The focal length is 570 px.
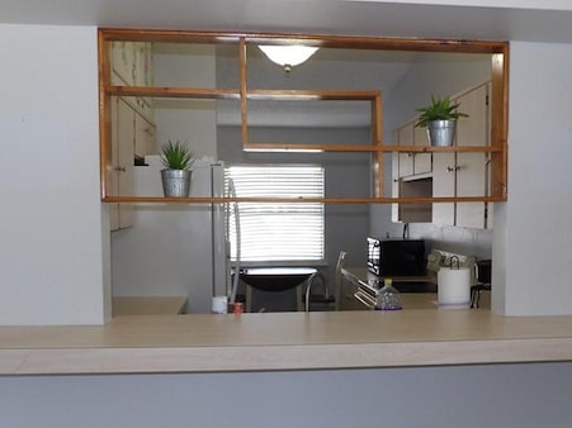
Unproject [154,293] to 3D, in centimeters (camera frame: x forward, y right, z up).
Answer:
(357, -81, -49)

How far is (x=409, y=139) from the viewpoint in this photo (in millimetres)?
4516

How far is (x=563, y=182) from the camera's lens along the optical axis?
2.08 m

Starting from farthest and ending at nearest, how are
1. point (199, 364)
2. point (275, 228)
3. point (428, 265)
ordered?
point (275, 228), point (428, 265), point (199, 364)

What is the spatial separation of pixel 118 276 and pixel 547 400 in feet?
8.31

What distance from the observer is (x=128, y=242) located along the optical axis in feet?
11.7

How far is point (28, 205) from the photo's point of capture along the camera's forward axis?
1.99 meters

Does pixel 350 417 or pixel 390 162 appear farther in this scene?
pixel 390 162

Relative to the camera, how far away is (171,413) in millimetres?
2114

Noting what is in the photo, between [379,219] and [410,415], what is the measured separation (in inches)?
173

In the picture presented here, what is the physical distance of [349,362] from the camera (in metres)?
1.71

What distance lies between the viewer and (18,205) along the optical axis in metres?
1.99

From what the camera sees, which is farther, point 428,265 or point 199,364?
point 428,265

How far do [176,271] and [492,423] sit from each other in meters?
2.11

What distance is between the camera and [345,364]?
67.5 inches

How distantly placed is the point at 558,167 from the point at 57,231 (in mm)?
1812

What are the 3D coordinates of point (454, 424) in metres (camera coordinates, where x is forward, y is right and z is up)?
(2.15, 0.66, -0.83)

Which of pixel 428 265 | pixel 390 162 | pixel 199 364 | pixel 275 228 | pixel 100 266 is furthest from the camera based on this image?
pixel 275 228

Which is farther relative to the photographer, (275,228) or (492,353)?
(275,228)

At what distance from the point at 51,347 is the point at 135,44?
225 centimetres

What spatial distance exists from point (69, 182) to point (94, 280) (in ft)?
1.13

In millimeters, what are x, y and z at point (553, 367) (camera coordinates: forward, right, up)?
(2165, 1061, -611)

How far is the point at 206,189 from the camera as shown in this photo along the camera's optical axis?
353cm
